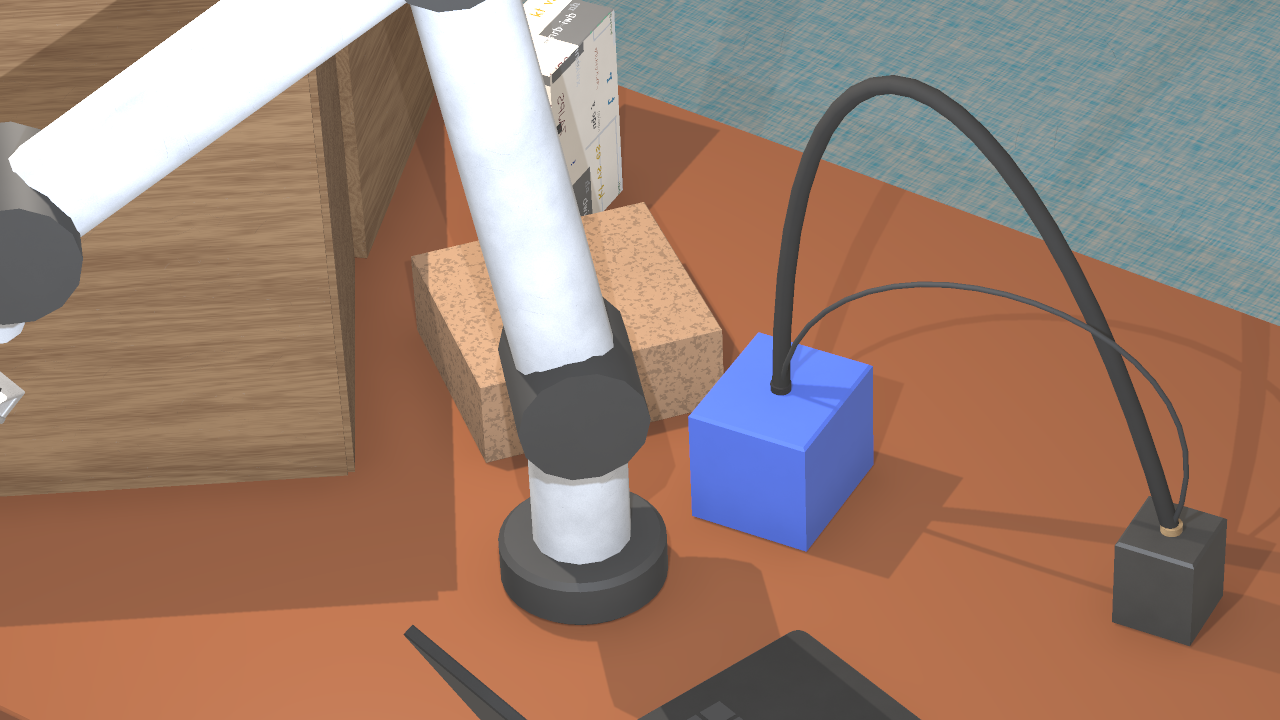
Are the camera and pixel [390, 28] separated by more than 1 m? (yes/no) Yes
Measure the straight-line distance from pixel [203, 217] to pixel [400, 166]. 0.41 m
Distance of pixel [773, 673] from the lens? 2.77 m
